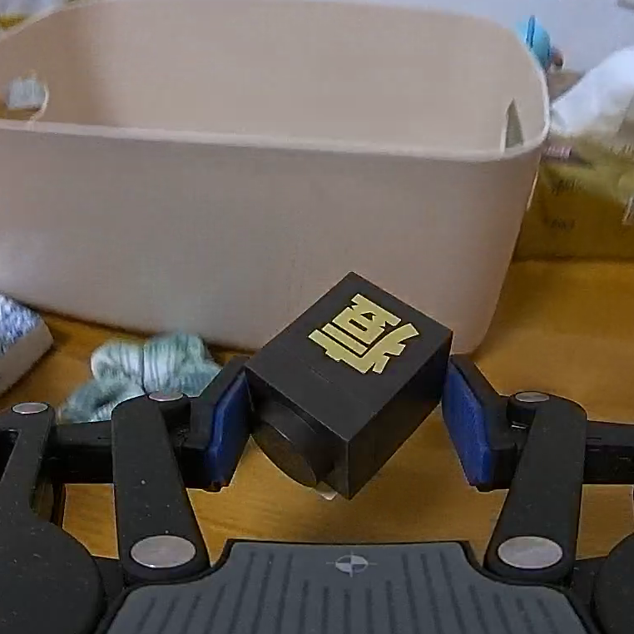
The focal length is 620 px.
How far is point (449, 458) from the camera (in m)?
0.241
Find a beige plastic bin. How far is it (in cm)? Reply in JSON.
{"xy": [215, 158], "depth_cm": 20.8}
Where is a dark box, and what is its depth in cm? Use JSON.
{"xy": [349, 379], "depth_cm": 12.1}
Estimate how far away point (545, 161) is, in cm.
32.2
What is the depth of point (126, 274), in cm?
25.3
